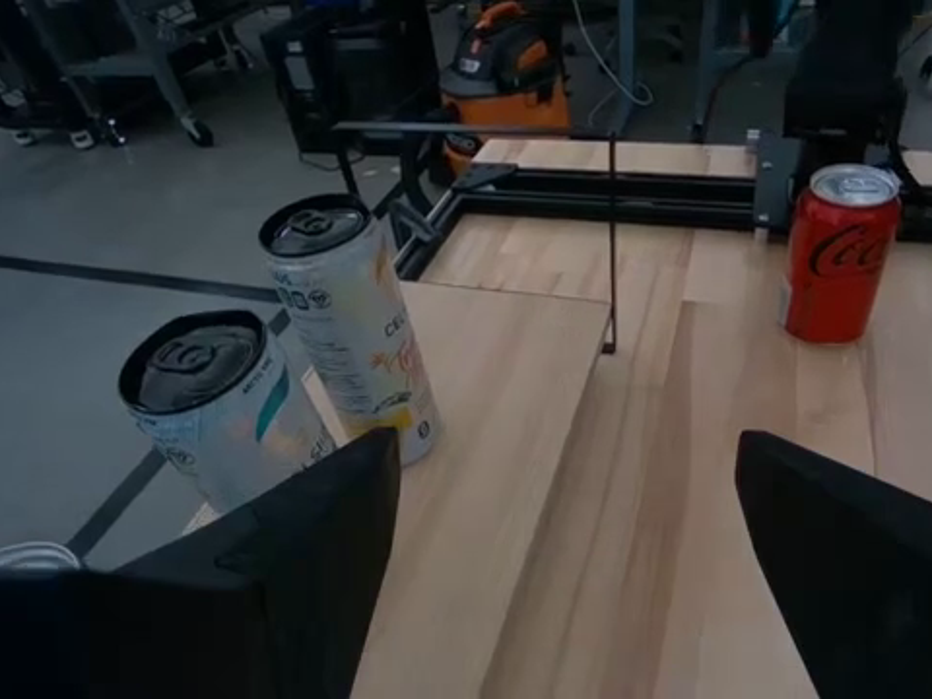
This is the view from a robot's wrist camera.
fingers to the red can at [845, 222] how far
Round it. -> The red can at [845, 222] is 37 centimeters away.
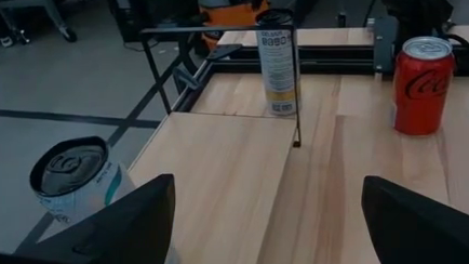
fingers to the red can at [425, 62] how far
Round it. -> The red can at [425, 62] is 37 centimeters away.
